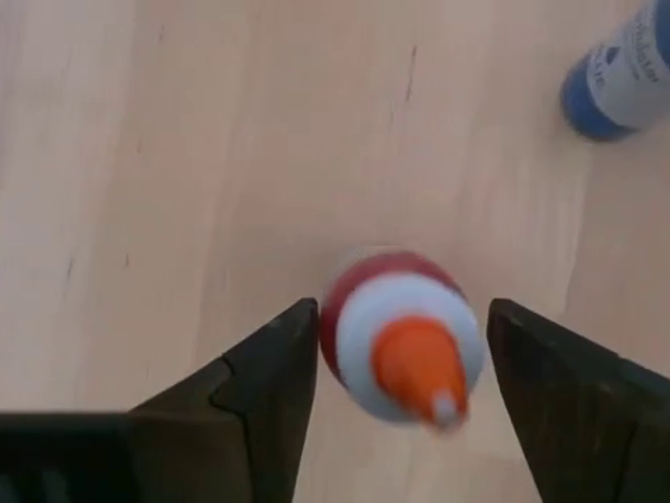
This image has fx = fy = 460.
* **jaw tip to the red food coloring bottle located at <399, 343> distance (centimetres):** 3.2
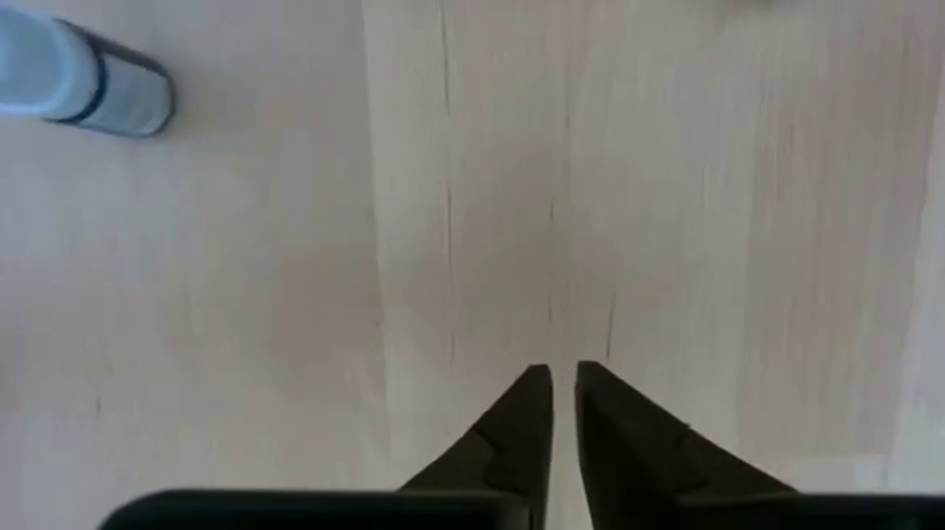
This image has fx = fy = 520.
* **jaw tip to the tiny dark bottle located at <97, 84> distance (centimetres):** 10.7
